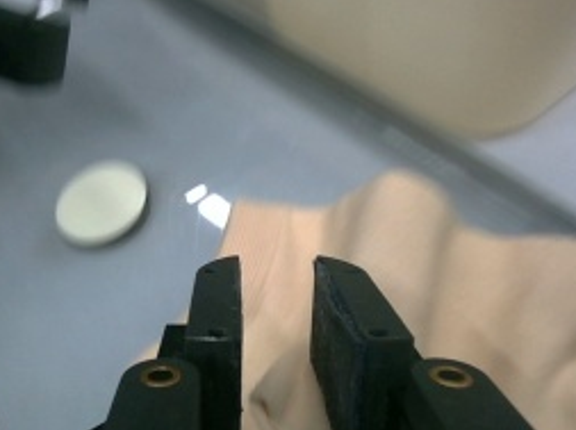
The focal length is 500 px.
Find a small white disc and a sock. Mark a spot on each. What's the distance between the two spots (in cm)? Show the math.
Small white disc: pixel (101, 203), depth: about 17.9 cm
Sock: pixel (486, 301), depth: about 10.9 cm
Gap across the image: about 10.8 cm
Depth gap = 17.9 - 10.9 = 7.0 cm
Distance = sqrt(gap across the image^2 + depth gap^2) = sqrt(10.8^2 + 7.0^2) = 12.9 cm
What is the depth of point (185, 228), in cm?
17.2
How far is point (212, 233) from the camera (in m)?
0.169
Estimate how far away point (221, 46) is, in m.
0.223
